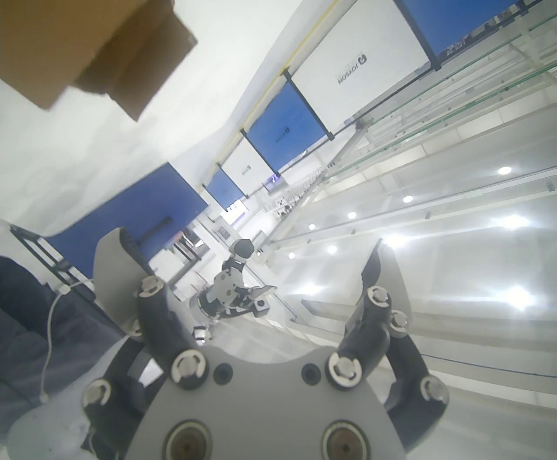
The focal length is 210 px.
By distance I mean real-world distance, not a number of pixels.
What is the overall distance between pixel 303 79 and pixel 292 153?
3.770 ft

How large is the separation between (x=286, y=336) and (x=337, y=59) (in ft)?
26.039

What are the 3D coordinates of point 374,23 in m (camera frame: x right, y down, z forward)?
(1.104, -2.201, 2.051)

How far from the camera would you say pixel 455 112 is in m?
4.311

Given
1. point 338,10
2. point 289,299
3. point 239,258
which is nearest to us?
point 239,258

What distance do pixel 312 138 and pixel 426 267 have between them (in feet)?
11.785

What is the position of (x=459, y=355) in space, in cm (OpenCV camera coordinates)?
(344.1, 228.1, 352.3)

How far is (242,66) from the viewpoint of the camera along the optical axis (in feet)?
1.508

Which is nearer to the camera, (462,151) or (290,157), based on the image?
(290,157)

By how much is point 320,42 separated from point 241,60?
298.0cm

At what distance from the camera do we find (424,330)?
4.182 metres

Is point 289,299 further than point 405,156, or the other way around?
point 289,299

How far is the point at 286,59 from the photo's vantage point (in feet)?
8.491

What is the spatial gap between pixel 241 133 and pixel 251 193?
4.908ft

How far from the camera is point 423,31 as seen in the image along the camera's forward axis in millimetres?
1842

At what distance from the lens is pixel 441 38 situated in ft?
5.876

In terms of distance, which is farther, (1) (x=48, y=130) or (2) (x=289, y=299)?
(2) (x=289, y=299)

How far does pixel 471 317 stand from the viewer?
3491 mm

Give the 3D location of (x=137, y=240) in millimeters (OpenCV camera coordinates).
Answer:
(-393, 30, 603)

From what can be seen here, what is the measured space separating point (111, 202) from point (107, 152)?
0.834ft

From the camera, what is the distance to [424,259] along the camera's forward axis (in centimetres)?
435.1

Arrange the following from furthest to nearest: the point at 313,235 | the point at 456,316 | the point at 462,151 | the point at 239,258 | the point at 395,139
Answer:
1. the point at 313,235
2. the point at 395,139
3. the point at 462,151
4. the point at 456,316
5. the point at 239,258

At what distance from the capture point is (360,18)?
2095 millimetres
